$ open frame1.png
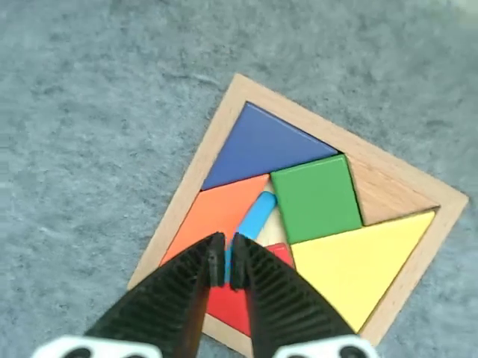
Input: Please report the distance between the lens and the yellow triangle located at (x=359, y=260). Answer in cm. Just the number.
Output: 16
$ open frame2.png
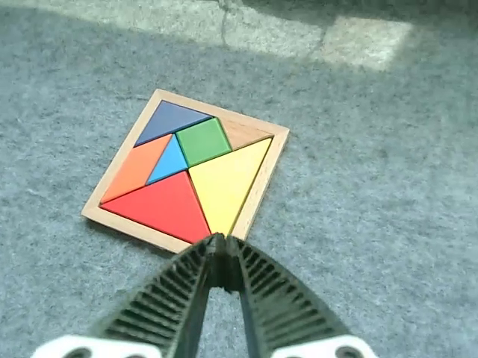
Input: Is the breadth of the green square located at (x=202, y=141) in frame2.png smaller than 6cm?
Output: yes
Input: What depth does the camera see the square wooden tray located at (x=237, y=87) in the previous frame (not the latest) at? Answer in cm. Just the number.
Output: 16
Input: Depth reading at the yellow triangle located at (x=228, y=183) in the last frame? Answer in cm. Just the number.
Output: 25
